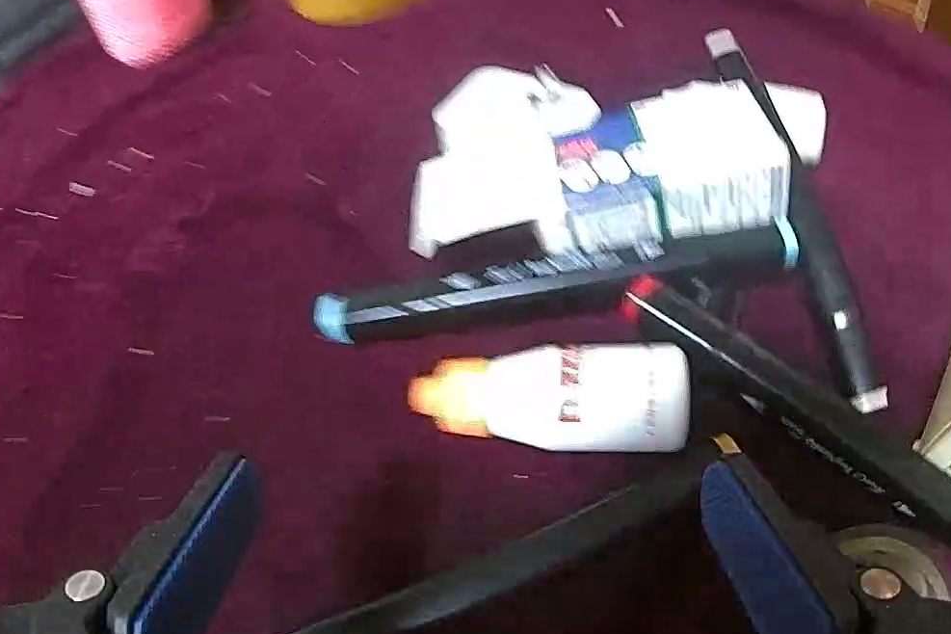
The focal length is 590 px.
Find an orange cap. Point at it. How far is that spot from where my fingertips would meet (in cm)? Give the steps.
Where the fingertips would meet: at (481, 448), depth ~ 13.1 cm
Orange cap: at (450, 395), depth ~ 15.2 cm
Ahead = object depth - fingertip depth = 15.2 - 13.1 = 2.1 cm
Right of the fingertips ~ -0.8 cm
Down from the fingertips ~ -0.9 cm
Straight-line distance = sqrt(ahead**2 + right**2 + down**2) = sqrt(2.1**2 + (-0.8)**2 + (-0.9)**2) = 2.4 cm
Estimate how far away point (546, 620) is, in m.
0.130
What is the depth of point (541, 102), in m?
0.203
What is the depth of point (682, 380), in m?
0.137
